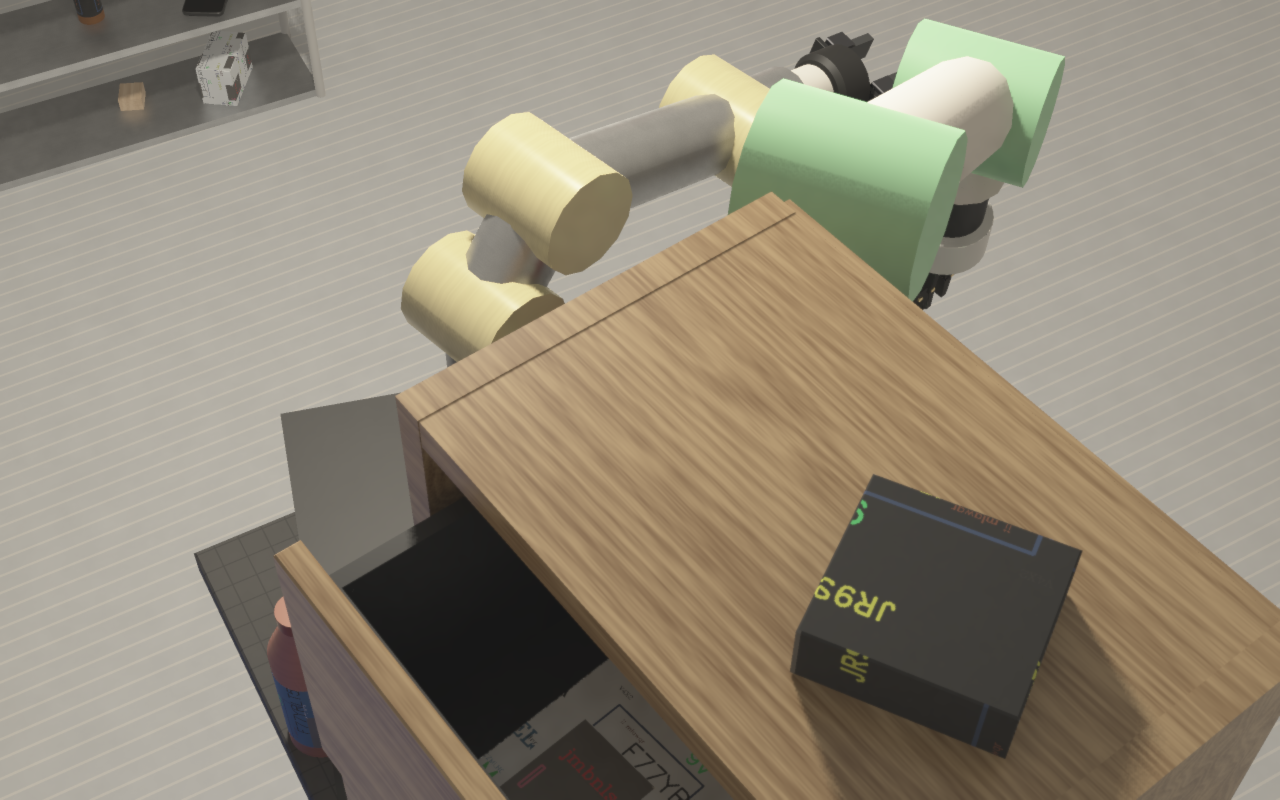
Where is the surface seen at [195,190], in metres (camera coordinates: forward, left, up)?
(2.969, 0.762, 0.359)

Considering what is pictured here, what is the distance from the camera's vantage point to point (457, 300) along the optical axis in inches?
53.88

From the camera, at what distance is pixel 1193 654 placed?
1.975 feet

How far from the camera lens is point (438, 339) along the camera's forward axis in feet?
4.571

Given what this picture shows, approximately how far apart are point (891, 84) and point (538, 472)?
107.9cm

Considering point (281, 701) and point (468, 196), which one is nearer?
point (281, 701)

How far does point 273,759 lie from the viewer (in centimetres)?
226.9

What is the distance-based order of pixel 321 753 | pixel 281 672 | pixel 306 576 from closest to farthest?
pixel 306 576 → pixel 281 672 → pixel 321 753

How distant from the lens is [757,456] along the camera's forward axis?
657mm

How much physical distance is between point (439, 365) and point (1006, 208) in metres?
1.012

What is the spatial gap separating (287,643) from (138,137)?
2007 mm

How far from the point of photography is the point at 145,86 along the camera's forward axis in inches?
122.94

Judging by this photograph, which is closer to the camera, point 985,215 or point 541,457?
point 541,457

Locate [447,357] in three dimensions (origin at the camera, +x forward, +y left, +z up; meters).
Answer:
(1.432, 0.159, 0.035)

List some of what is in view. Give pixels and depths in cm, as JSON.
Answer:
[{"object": "box", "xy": [935, 614], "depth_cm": 57.9}]

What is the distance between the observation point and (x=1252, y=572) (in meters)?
2.482

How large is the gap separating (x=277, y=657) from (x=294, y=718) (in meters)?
0.072

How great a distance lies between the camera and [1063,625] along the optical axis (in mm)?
609
